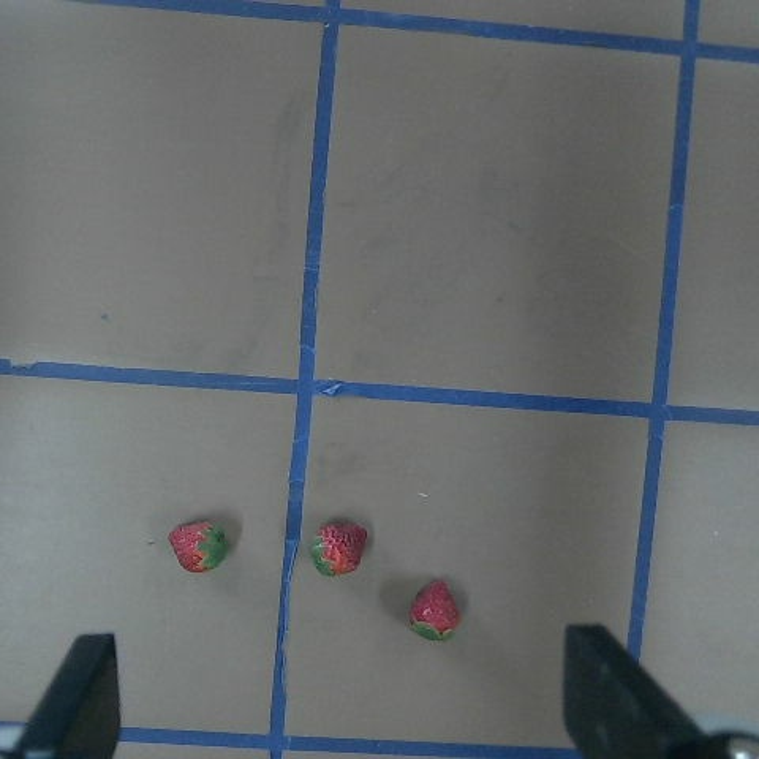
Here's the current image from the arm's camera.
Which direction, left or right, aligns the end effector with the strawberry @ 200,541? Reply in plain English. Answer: Left, judging by the image.
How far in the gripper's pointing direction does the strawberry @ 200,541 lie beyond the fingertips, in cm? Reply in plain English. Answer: Approx. 28.5 cm.
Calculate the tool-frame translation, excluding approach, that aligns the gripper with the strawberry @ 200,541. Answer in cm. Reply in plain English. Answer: It's 6.5 cm to the left and 7.0 cm down in the gripper's frame.
